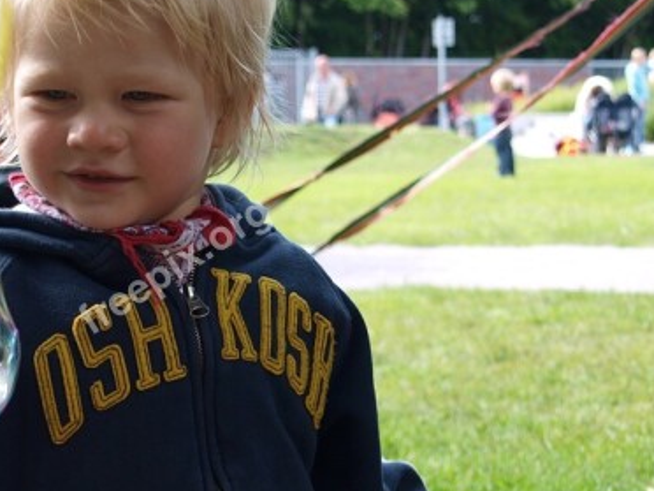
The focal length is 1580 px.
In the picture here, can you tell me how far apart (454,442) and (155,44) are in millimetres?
3597

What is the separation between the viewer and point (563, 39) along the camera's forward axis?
4957 cm

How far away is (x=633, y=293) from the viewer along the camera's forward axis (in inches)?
320

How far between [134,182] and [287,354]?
291 mm

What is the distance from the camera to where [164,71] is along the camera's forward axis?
70.1 inches

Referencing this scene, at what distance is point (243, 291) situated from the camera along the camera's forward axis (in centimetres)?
191

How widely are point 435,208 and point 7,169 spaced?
1157cm

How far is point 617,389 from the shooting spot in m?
5.95

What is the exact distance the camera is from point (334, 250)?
10582 mm

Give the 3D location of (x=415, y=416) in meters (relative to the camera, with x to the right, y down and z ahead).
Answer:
(0.31, 0.61, 5.63)

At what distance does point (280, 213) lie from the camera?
42.5 feet

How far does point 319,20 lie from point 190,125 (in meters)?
46.1

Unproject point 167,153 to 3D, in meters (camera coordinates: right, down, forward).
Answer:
(-0.18, -0.10, 1.80)

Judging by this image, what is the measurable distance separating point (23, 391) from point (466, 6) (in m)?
46.9

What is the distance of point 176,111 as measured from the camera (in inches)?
70.8

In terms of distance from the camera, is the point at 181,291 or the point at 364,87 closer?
the point at 181,291

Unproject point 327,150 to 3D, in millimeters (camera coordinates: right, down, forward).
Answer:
(8, -1473, 24787)

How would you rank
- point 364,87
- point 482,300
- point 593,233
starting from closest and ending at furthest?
point 482,300 < point 593,233 < point 364,87

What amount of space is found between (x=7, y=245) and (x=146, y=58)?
0.95 feet

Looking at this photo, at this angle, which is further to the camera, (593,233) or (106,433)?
(593,233)

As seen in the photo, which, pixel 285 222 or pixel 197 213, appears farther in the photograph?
pixel 285 222

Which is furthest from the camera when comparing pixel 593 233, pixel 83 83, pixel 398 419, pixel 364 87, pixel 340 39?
pixel 340 39

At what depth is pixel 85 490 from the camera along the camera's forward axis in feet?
5.84
